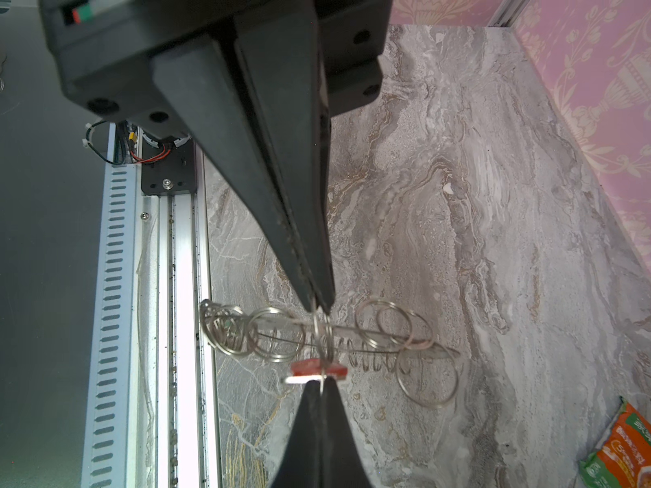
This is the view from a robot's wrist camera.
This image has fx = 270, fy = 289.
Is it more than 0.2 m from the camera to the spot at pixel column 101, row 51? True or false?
False
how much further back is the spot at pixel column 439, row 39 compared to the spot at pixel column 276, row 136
The gap is 0.517 m.
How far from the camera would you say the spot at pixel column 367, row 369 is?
Looks like 0.354 m.
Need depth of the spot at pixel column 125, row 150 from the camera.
Estimated at 0.387 m.
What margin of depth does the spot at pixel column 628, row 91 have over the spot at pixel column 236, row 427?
It's 0.189 m farther away.
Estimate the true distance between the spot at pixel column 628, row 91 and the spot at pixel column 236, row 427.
About 0.809 m.
